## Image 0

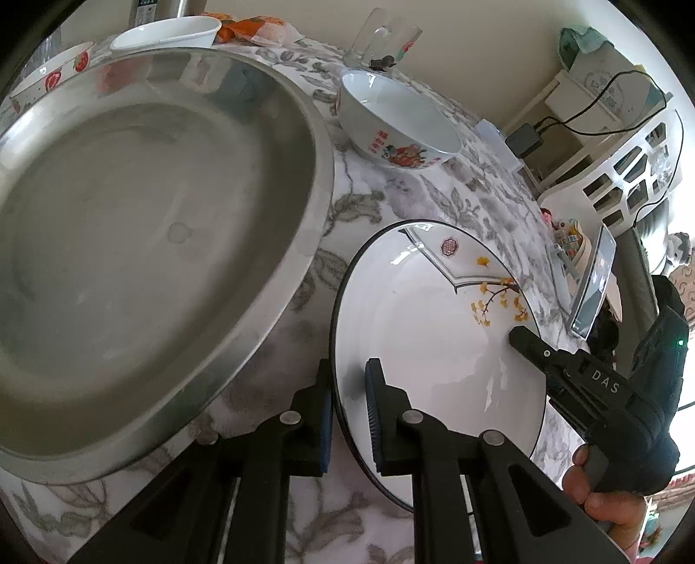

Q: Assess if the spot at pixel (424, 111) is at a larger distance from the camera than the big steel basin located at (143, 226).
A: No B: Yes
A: B
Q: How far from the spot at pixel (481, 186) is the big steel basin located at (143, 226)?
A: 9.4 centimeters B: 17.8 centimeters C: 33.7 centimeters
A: C
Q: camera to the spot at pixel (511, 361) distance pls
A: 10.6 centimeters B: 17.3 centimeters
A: B
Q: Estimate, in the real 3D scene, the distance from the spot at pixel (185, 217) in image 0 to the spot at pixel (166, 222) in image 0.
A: 0.9 centimeters
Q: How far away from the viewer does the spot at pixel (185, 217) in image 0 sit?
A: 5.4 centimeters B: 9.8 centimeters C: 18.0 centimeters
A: B
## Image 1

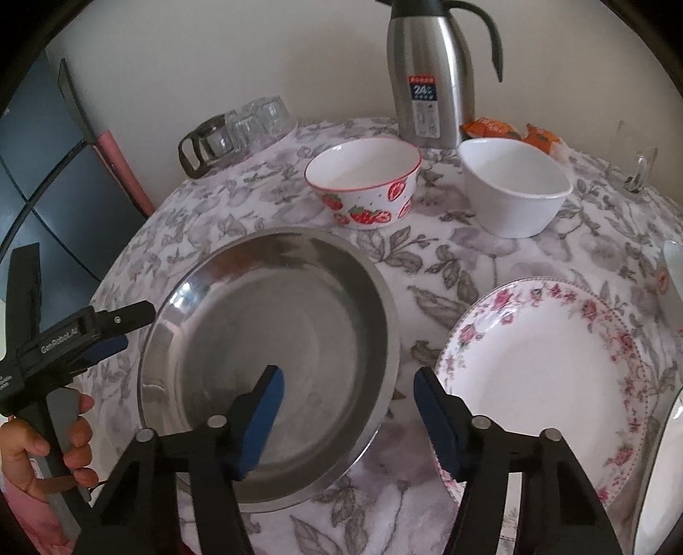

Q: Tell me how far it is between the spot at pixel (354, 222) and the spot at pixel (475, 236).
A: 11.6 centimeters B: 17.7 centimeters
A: A
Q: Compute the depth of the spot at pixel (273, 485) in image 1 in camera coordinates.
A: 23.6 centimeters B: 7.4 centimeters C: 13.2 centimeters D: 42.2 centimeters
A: C
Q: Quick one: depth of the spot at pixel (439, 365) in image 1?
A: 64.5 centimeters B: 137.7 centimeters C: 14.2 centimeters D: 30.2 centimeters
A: C
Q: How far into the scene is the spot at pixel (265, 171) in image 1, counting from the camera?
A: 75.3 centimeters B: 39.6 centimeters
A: B
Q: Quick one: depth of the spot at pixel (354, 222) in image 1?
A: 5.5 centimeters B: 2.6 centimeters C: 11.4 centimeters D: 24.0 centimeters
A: D
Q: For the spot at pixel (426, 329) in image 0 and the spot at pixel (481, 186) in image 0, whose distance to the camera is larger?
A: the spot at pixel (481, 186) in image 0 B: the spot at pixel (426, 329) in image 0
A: A
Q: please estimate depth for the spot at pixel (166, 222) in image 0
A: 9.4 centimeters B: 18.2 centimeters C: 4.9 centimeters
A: A
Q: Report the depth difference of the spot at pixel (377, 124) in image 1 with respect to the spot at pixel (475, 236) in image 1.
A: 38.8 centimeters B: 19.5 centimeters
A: B
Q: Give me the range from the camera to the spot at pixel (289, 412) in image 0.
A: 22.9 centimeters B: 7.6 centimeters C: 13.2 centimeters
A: B
